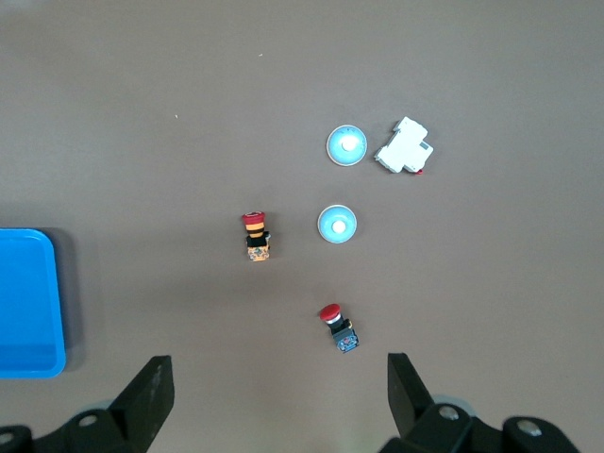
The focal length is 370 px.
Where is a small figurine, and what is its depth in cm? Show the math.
Position in the image: (343, 332)
Edges: (328, 306), (351, 348)
Apparent span = √((351 − 328)² + (348 − 306)²) = 48 px
Actual span ≈ 8.1 cm
Distance from the camera = focal length × actual span / apparent span = 370 × 8.1 / 48 = 62.4 cm
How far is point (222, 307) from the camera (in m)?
0.640
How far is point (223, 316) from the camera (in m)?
0.643
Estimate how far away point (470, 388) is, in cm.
65.7
